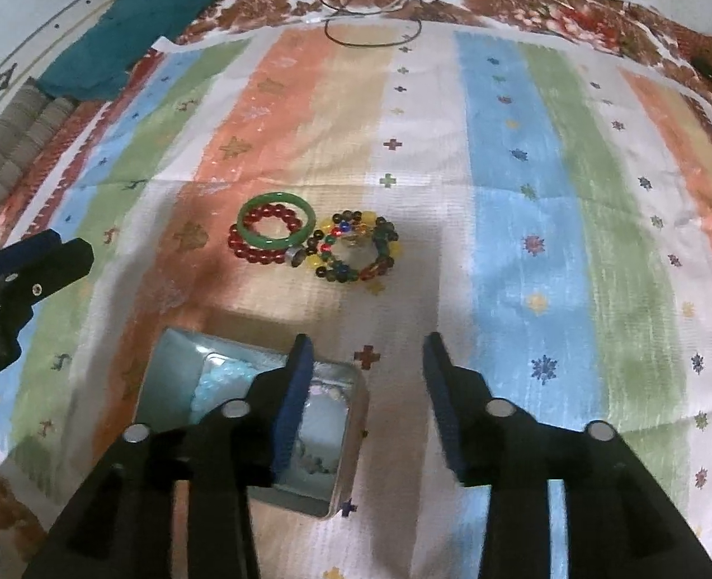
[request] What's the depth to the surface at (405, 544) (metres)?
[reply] 0.19
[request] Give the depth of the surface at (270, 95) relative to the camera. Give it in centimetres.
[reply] 41
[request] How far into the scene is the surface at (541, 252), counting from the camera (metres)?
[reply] 0.27
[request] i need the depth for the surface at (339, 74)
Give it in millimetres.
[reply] 421
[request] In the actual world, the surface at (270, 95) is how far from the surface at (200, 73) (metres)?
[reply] 0.21
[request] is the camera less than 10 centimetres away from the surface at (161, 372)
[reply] nope
